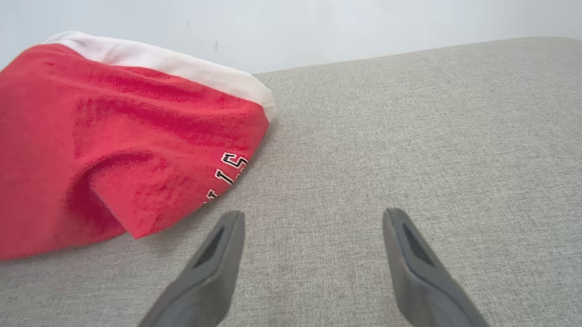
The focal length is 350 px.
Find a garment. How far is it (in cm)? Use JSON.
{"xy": [85, 143], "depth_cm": 16.1}
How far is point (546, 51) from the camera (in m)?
0.364
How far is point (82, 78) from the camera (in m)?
0.172
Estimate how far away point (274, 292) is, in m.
0.165
